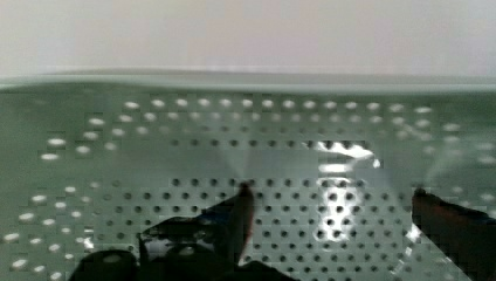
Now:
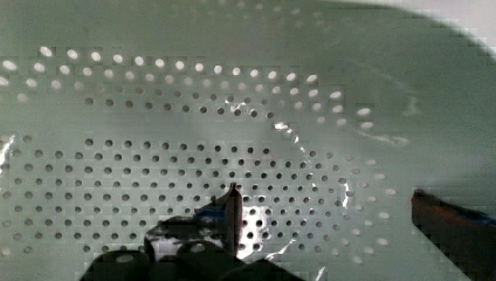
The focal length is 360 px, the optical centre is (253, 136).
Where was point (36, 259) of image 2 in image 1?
out of view
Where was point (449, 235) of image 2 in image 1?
on the gripper
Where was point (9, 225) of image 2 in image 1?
out of view
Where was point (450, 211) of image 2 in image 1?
on the gripper
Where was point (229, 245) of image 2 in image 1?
on the gripper
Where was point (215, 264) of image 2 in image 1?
on the gripper
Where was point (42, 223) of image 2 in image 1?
out of view
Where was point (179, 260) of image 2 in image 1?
on the gripper
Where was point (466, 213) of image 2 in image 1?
on the gripper
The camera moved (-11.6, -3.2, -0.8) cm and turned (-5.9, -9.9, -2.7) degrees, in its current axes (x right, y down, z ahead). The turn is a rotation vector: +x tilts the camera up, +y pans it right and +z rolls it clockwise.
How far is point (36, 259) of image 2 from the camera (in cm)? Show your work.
Same point in image 1: out of view, so can't triangulate
Estimated depth ~ 18.5 cm
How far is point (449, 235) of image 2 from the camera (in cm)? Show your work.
Same point in image 1: it moves with the camera, so can't triangulate
Estimated depth ~ 14.1 cm
